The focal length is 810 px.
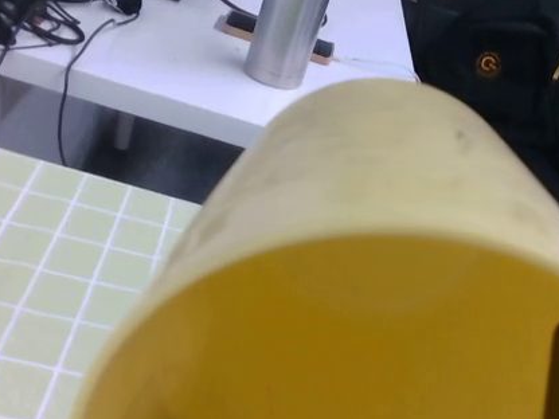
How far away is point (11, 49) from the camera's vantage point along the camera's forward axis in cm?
91.4

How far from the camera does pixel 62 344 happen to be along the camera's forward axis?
63.5cm

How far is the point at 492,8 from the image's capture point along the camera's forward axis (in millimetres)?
2093

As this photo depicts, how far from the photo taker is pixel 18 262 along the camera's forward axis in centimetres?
70.2

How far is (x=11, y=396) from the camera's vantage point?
0.576m

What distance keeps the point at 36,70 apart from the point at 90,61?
0.060 m

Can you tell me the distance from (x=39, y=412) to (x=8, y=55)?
1.578 feet

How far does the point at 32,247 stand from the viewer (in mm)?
727

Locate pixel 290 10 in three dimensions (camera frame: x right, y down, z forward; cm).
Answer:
(1.4, -24.9, 100.8)

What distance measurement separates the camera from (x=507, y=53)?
6.778 ft

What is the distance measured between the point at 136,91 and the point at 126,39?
0.146 meters

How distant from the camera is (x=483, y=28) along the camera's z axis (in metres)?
2.062

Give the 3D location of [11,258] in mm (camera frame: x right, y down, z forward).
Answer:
(-226, 41, 705)

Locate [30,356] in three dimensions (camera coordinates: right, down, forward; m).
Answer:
(-0.182, 0.107, 0.614)

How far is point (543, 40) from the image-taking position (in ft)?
6.689
